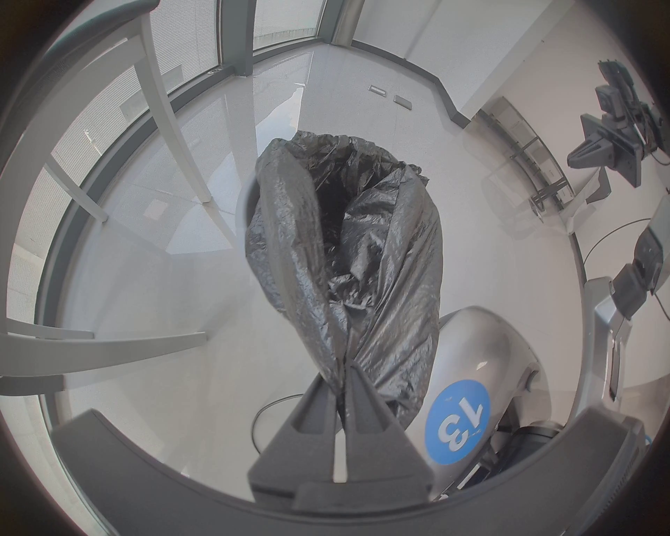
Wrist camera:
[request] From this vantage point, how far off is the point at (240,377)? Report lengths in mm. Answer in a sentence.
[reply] The point at (240,377) sits 302 mm from the camera.
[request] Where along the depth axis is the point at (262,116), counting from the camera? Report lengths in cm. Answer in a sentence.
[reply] The z-distance from the camera to the point at (262,116) is 50.5 cm.
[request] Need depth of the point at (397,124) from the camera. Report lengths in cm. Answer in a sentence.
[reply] The estimated depth of the point at (397,124) from the camera is 69.0 cm.
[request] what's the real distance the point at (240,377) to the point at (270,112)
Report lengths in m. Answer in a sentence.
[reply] As the crow flies, the point at (240,377) to the point at (270,112) is 0.830 m.
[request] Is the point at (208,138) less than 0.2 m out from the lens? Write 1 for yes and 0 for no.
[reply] 0
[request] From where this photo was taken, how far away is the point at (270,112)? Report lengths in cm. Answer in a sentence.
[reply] From where the picture was taken, the point at (270,112) is about 51.8 cm away.
